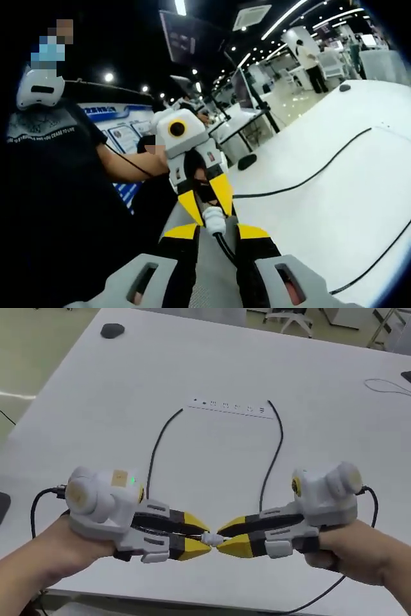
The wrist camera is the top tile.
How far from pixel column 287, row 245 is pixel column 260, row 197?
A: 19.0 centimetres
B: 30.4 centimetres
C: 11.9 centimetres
A

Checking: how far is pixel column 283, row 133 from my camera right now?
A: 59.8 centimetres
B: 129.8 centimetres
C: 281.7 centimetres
A

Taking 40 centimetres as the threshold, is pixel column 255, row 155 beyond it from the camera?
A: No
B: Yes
B

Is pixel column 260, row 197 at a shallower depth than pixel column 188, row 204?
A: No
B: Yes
A

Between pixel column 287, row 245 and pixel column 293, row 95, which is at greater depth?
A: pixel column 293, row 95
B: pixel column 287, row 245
A

